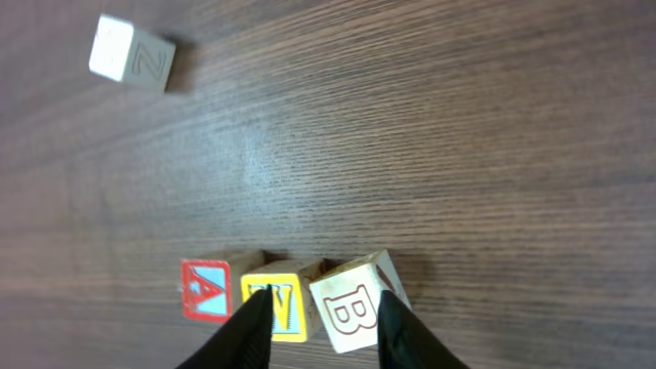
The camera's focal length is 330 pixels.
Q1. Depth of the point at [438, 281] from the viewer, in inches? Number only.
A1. 5.8

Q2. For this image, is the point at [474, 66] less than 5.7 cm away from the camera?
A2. no

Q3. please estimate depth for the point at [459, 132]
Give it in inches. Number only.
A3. 5.6

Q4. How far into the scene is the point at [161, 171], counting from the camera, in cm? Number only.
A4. 20.9

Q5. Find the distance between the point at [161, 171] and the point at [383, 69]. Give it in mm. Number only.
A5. 149

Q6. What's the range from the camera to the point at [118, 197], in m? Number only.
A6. 0.225

